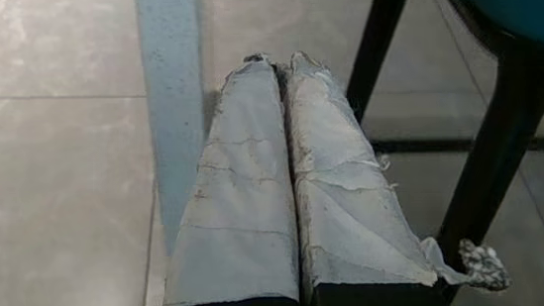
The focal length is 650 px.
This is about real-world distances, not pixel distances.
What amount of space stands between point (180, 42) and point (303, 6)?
1141 millimetres

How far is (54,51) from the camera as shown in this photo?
1362 millimetres

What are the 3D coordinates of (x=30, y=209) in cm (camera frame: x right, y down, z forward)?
(-40.4, 9.3, 104.8)

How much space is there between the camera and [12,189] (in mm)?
1074

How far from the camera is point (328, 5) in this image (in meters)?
1.540

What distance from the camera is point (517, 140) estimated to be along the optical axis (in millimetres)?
534

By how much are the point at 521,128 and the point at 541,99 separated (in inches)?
1.20

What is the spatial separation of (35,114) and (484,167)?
0.918 meters

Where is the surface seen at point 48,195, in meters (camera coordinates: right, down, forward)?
(-0.382, 0.072, 1.072)

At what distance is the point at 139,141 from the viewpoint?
3.866 ft

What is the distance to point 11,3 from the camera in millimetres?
1492

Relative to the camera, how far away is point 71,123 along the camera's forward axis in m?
1.200

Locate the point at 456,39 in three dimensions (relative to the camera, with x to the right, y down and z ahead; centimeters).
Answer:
(40.7, -25.7, 145.9)

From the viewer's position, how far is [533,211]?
1.109 m

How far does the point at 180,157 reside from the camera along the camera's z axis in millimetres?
510
